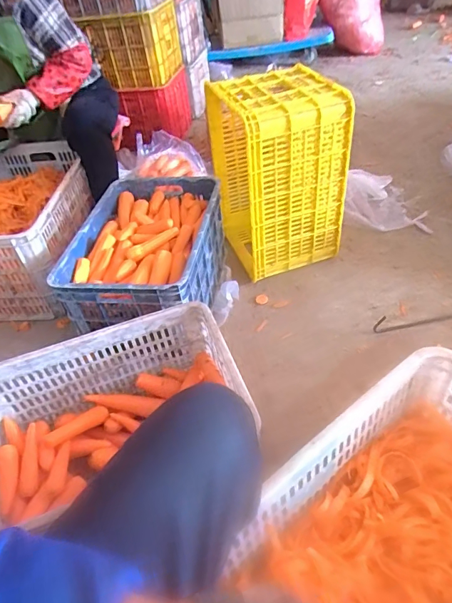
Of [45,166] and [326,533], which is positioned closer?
[326,533]

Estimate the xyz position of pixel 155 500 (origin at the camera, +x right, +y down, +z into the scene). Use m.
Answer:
(-0.069, 0.195, 0.421)

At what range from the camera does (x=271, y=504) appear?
60.6 centimetres

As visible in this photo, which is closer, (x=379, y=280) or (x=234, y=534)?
(x=234, y=534)

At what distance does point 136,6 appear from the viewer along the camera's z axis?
1.62 meters

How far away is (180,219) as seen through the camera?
1.35m

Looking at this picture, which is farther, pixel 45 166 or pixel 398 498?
pixel 45 166

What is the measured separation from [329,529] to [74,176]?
129.5cm

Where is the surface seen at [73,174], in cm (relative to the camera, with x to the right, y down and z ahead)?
(-51.7, -42.8, 145.6)

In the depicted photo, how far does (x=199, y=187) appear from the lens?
138.1cm

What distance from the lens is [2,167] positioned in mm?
1635

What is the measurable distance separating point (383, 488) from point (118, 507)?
468mm

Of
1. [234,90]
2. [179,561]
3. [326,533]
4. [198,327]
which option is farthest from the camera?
[234,90]

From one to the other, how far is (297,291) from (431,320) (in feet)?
1.27

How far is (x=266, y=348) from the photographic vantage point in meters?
1.19

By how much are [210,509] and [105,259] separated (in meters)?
0.90

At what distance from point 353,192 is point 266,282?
56.0cm

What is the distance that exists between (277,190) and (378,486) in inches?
30.56

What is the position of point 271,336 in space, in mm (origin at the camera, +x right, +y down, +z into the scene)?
(128, 98, 1222)

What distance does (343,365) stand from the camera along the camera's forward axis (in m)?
1.11

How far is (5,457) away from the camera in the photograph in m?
0.89

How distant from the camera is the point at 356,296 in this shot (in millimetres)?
1300

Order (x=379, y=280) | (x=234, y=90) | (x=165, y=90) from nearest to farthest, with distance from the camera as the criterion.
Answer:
1. (x=234, y=90)
2. (x=379, y=280)
3. (x=165, y=90)
